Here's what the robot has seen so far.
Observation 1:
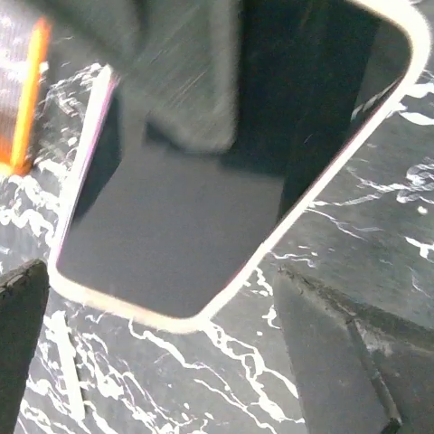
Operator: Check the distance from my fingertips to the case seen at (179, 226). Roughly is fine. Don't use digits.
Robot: two centimetres
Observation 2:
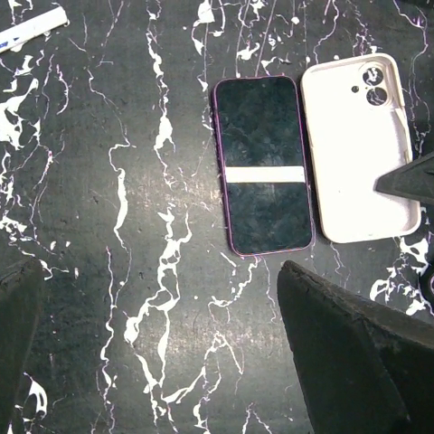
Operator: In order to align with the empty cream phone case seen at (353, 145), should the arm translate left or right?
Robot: right
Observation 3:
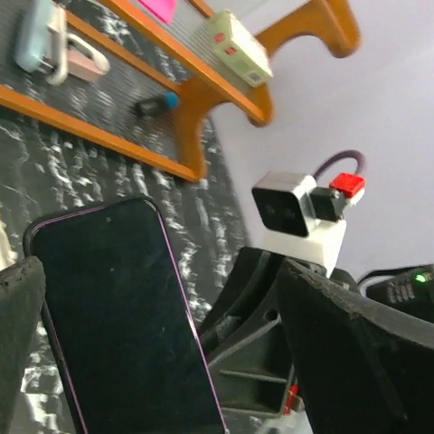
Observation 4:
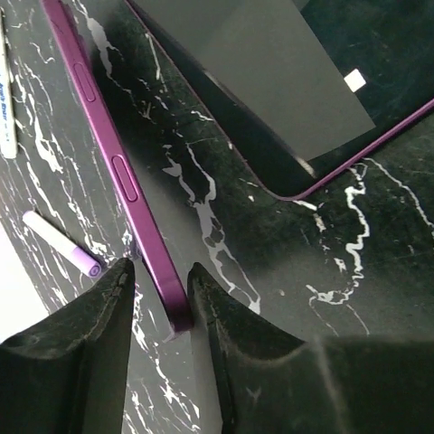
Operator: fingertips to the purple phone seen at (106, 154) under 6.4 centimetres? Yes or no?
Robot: yes
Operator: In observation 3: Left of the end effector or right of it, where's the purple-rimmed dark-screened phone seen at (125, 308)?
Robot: left
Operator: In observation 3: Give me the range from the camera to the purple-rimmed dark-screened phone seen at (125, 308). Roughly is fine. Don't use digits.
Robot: twenty centimetres
